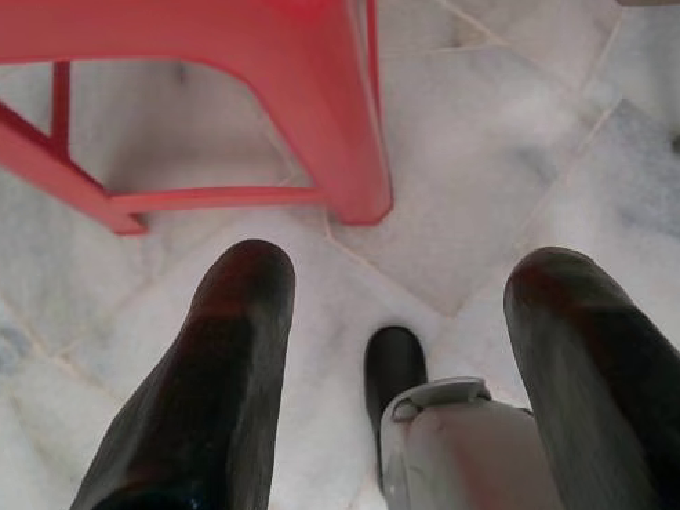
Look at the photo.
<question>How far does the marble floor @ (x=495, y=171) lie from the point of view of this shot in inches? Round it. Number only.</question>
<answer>26</answer>
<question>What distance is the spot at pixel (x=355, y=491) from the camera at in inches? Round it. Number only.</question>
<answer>24</answer>
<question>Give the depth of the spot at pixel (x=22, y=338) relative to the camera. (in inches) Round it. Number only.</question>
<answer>26</answer>
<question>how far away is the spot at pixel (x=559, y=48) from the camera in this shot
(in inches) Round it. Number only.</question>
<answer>26</answer>
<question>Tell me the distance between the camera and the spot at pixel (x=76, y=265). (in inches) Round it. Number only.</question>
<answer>26</answer>
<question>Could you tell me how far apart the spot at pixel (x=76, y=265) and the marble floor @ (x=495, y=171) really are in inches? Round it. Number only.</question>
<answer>20</answer>
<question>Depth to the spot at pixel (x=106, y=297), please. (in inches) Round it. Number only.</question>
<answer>26</answer>
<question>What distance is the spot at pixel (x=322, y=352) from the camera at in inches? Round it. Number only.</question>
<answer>25</answer>
